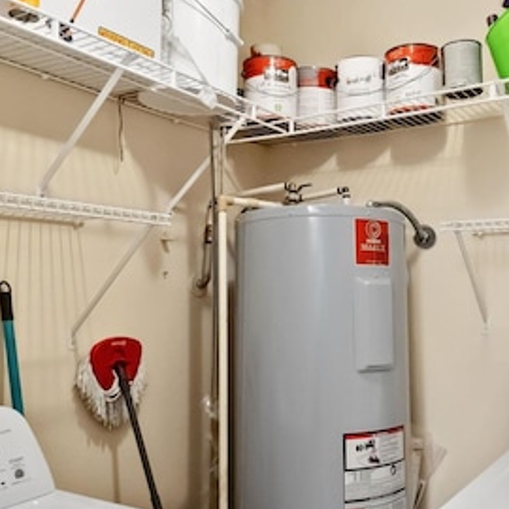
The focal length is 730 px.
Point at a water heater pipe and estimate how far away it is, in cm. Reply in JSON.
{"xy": [419, 229], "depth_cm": 193.3}
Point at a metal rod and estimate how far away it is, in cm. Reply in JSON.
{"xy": [221, 374], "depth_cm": 182.9}
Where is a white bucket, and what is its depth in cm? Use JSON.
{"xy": [200, 17], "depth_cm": 166.5}
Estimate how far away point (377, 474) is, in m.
1.722
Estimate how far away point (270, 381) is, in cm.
173.1
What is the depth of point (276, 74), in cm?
188.7
